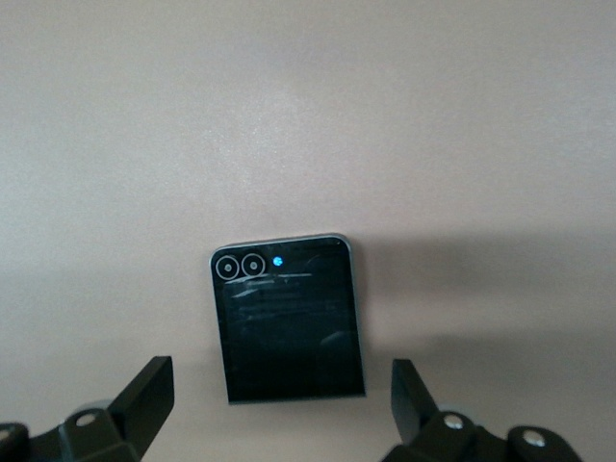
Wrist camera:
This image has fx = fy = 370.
Q1. please estimate depth for the surface at [556, 181]
(Unit: m) Roughly is fine. Number only.
A1. 0.18

Q2. Compute the depth of the surface at [481, 336] in camera coordinates. (Unit: m) Roughly is fine. Number only.
A2. 0.19

Q3. What's the distance from my viewpoint to the surface at [218, 58] in m? Roughly is fine. Number only.
A3. 0.20

Q4. Find the depth of the surface at [219, 327]. (Unit: m) Roughly is fine. Number only.
A4. 0.20

